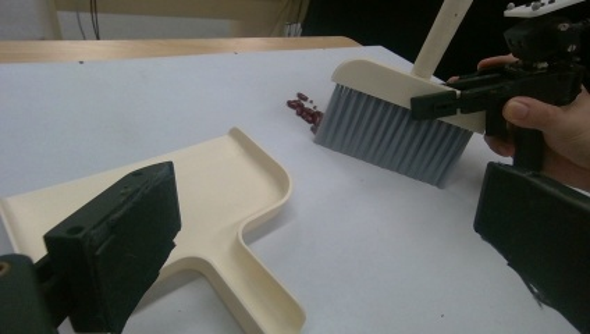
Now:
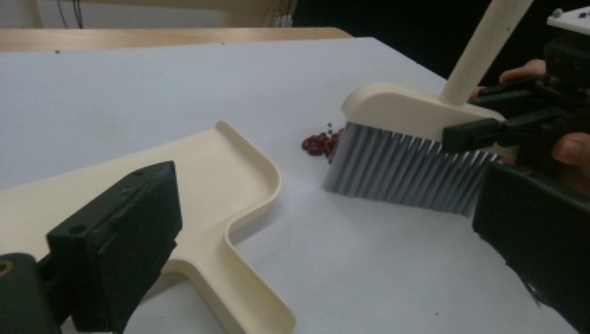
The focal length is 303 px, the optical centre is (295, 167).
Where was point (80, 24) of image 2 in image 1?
[97, 35]
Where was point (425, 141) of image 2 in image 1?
moved
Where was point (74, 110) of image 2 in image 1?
[97, 117]
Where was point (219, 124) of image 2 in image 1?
[232, 130]
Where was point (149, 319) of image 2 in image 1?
[168, 312]
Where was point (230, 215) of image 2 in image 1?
[243, 216]
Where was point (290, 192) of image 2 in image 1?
[300, 196]
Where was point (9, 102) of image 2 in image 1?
[38, 109]
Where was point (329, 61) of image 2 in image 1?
hidden
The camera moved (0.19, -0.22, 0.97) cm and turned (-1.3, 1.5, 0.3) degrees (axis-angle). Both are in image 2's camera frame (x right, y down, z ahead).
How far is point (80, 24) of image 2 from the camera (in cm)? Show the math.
Same point in image 1: (97, 35)
Lens distortion: small
With the camera's turn undone = (97, 35) rotated by (1.3, -1.5, -0.3) degrees = (83, 25)
Parallax in x = 83 - 80 = 3 px, too small to triangulate
Depth by eye: about 124.3 cm
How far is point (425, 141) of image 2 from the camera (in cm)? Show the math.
Same point in image 1: it moved, so can't triangulate
Depth by eye: about 24.7 cm
